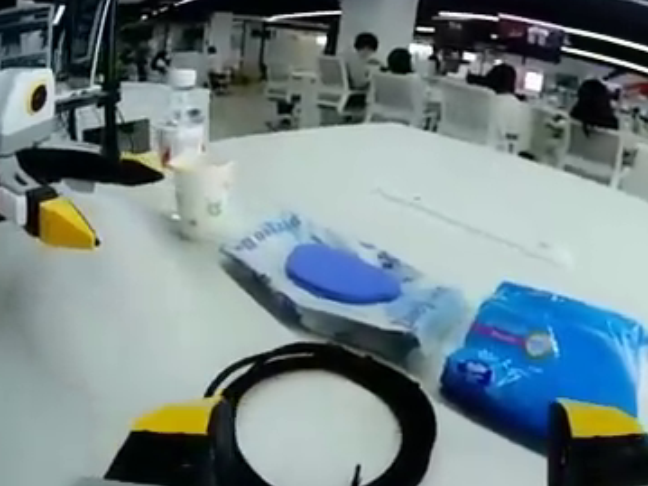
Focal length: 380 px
In the real scene, the blue disc near x=340, y=280 and the small blue packet near x=551, y=356 are separated by eighteen centimetres, point to point.
Along the camera's viewing axis, the small blue packet near x=551, y=356 is twenty centimetres out.
The estimated distance from the surface at x=152, y=210 to the surface at x=486, y=309 is forty-three centimetres.
The estimated depth of the surface at x=309, y=26 from the camera is five hundred thirteen centimetres.
Relative to the camera, the surface at x=486, y=309 sits at a depth of twenty-three centimetres.
The estimated depth of the blue disc near x=340, y=280 from the camera is thirty-two centimetres.
The camera's distance to the surface at x=188, y=44 comes out to five hundred twelve centimetres.
Going straight from the surface at x=309, y=26 to the surface at x=98, y=432 covers five hundred ninety-eight centimetres.
